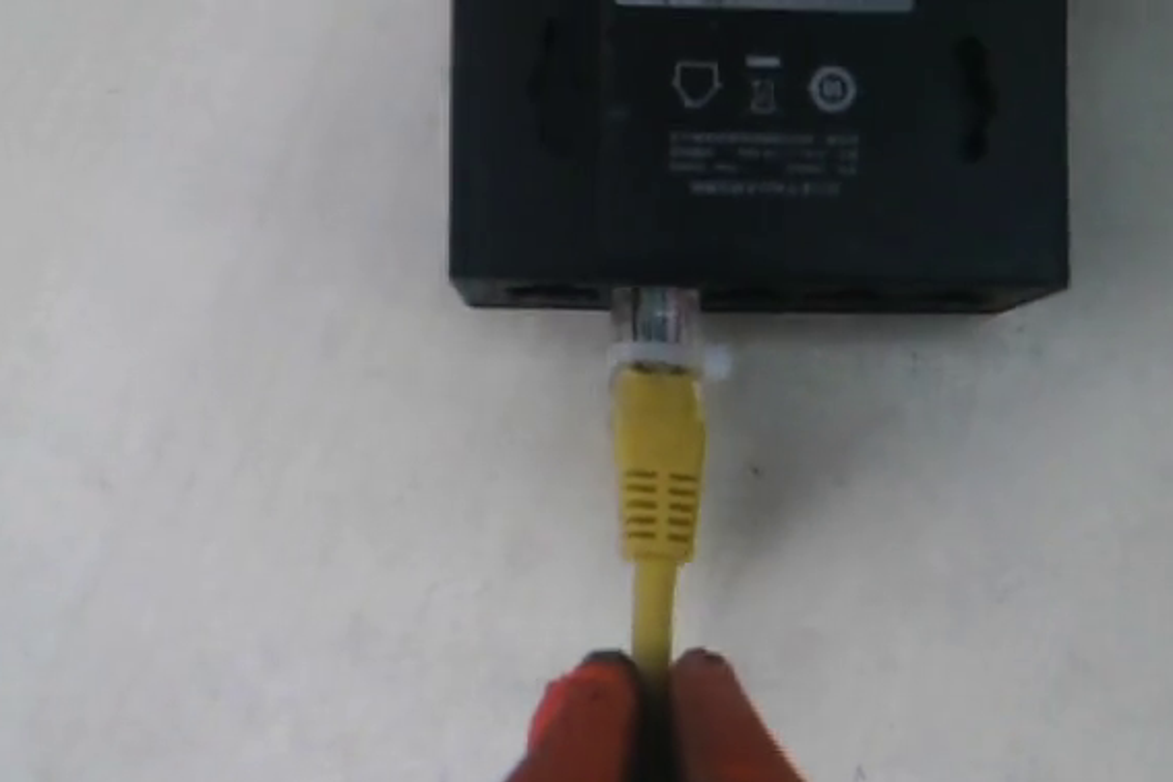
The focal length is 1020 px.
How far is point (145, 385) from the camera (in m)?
0.15
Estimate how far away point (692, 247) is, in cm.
12.6
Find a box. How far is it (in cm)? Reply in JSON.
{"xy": [818, 207], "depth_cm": 12.7}
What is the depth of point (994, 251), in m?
0.13
